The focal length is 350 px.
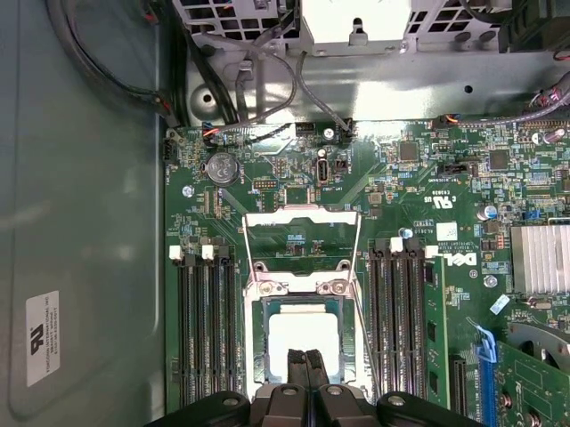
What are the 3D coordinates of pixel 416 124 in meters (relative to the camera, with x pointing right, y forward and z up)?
(0.087, 0.232, 0.062)

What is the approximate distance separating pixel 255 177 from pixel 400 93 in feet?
0.389

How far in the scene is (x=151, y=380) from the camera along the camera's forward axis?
218 mm

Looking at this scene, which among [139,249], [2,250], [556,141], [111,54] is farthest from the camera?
[556,141]

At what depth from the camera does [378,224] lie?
22.9cm

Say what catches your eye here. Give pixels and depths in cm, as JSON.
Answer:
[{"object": "cpu", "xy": [303, 331], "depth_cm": 21.8}]

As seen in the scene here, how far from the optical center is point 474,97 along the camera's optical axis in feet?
0.804

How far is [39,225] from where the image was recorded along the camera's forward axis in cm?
12.5

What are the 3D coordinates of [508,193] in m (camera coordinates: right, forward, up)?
(0.145, 0.226, 0.016)

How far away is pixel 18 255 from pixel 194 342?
135 millimetres

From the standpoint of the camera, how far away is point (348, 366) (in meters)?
0.223

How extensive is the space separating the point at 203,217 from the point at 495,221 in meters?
0.191

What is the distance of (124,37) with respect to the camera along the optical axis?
189mm

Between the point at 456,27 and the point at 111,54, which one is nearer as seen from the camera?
the point at 111,54

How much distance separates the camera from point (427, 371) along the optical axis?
218 mm

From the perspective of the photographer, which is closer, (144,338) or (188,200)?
(144,338)

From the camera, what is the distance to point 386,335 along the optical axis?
0.729 feet

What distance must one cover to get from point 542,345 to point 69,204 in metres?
0.229
